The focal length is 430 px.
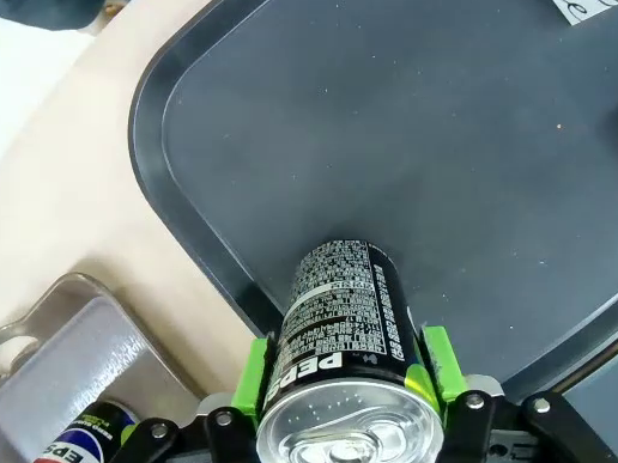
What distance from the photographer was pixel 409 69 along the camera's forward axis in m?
0.18

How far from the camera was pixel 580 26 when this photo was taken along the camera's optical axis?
0.17m

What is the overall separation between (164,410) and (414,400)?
0.21 metres

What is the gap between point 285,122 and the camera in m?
0.20

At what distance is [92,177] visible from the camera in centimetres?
22.5

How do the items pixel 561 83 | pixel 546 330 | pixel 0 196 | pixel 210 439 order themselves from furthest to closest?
pixel 0 196 > pixel 546 330 > pixel 561 83 > pixel 210 439

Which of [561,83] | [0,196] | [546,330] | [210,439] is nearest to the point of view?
[210,439]

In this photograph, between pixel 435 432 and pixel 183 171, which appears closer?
pixel 435 432

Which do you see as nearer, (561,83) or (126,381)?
(561,83)

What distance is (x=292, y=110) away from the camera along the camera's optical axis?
0.20 m

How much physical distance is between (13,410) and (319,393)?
0.34 metres

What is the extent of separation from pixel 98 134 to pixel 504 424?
0.757 feet

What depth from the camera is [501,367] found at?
0.22 m

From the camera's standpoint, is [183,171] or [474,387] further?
[183,171]

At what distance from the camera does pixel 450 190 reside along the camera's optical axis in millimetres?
197

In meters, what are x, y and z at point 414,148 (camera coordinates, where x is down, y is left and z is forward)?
(-0.038, -0.049, 0.194)

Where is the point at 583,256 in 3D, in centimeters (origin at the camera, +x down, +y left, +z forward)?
(1.4, -14.3, 19.5)

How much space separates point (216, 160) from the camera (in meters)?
0.21

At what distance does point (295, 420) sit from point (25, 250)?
0.24 meters

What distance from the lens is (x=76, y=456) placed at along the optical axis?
0.20 meters

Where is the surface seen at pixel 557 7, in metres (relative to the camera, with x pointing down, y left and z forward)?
(-0.108, -0.118, 0.165)

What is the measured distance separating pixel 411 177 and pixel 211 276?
111mm

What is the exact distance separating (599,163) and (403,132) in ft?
0.34
